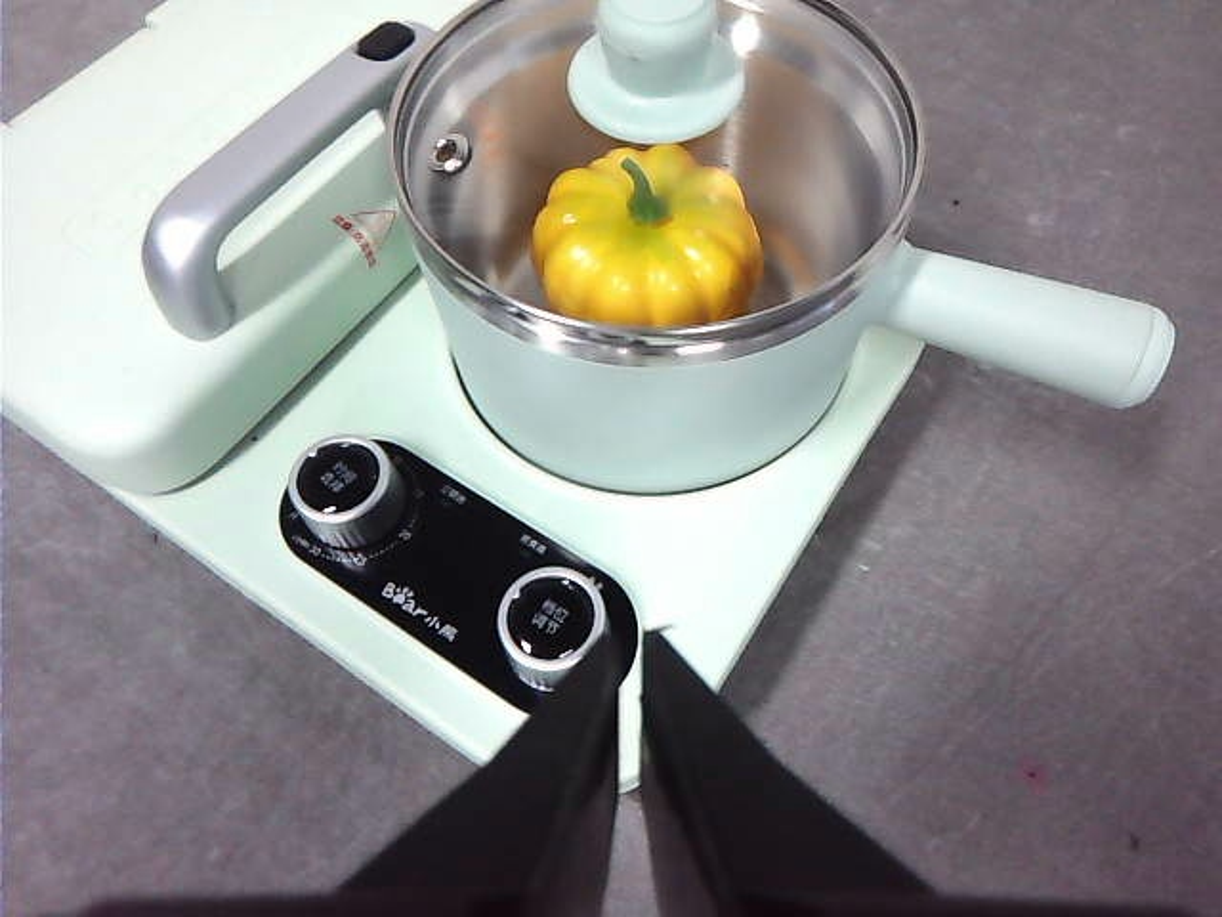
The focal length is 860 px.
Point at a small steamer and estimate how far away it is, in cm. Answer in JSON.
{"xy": [650, 383], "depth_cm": 23.6}
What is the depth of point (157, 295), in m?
0.278
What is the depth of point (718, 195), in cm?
29.7
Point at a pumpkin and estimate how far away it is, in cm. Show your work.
Position in the image: (648, 234)
Endpoints: (529, 243), (756, 232)
Apparent span = sqrt((756 - 529)^2 + (243 - 232)^2) = 227 px
Real span ≈ 7.8 cm
Distance from the camera = focal length * real span / apparent span = 860 * 7.8 / 227 = 29.6 cm
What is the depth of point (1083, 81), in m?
0.479
